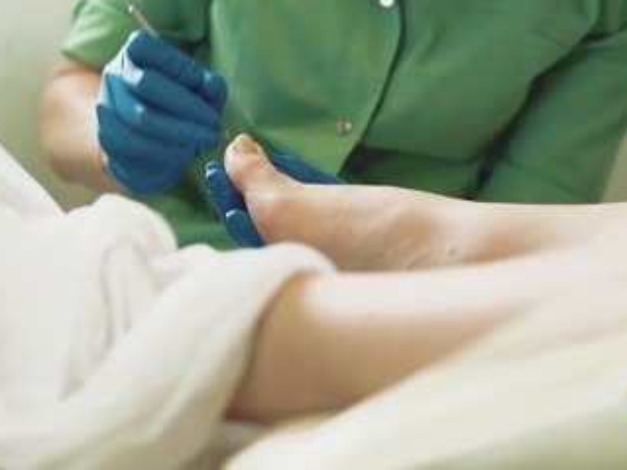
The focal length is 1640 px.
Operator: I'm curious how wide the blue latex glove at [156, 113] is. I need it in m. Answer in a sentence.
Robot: In reality, the blue latex glove at [156, 113] is 0.110 meters wide.
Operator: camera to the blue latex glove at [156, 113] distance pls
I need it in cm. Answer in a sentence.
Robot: The range from the camera to the blue latex glove at [156, 113] is 117.9 centimeters.
